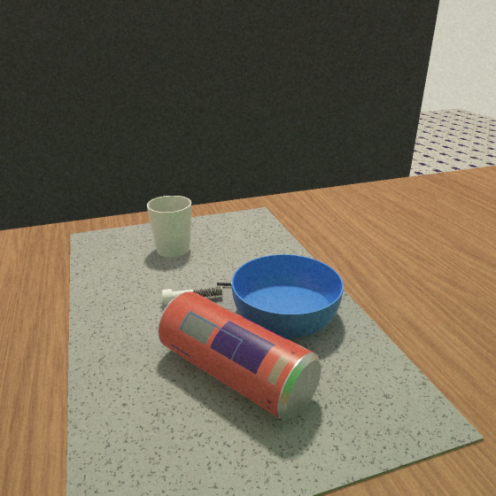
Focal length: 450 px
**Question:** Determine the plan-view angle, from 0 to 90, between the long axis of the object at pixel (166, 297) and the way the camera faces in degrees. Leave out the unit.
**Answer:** 79

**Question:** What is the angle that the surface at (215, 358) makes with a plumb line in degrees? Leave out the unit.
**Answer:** 21

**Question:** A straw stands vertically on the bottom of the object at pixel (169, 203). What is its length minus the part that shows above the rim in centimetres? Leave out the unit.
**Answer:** 6.0

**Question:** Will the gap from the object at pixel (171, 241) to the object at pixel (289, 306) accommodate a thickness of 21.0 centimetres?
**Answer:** no

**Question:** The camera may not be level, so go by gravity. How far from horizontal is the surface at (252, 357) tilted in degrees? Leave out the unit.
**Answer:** 37

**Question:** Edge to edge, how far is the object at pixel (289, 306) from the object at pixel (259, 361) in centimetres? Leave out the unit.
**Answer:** 1.6

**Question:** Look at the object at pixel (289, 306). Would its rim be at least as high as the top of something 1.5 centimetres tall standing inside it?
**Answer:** yes

